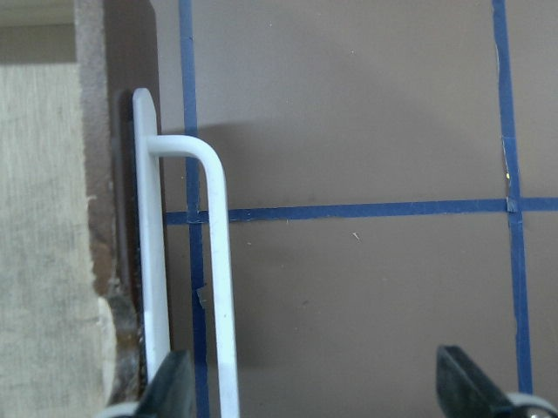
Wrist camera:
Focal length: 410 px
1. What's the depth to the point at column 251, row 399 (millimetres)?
That's 301 mm.
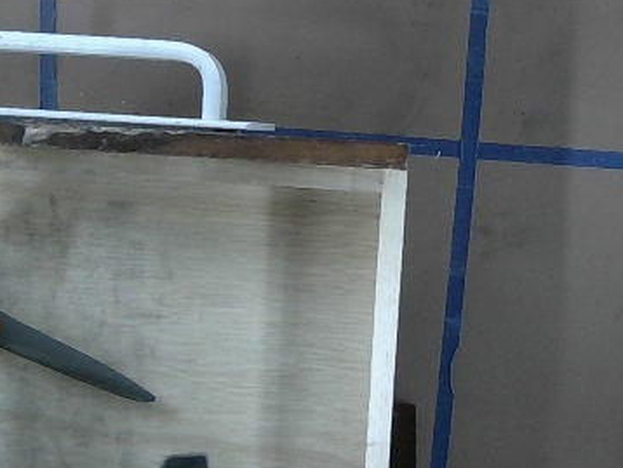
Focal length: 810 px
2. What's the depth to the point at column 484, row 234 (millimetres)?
That's 455 mm.
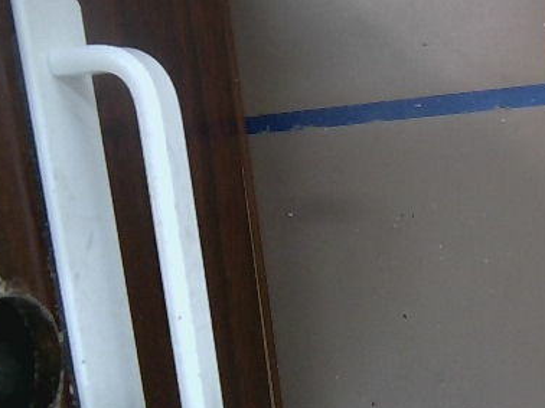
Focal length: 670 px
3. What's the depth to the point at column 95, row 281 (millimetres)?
That's 197 mm.
